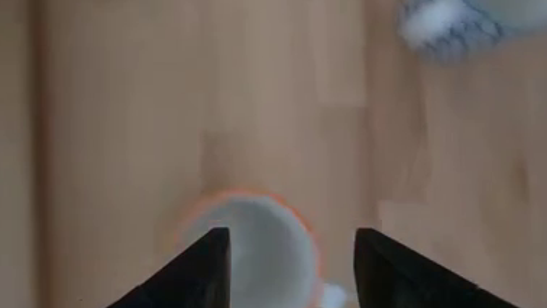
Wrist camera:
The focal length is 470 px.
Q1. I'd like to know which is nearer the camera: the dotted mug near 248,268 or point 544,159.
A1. The dotted mug near 248,268 is closest.

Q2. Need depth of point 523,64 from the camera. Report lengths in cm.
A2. Looks like 42.1 centimetres.

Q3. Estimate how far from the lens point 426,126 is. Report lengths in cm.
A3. Roughly 39.6 centimetres from the viewpoint.

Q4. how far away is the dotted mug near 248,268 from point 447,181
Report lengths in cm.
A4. 19.6 centimetres or so.

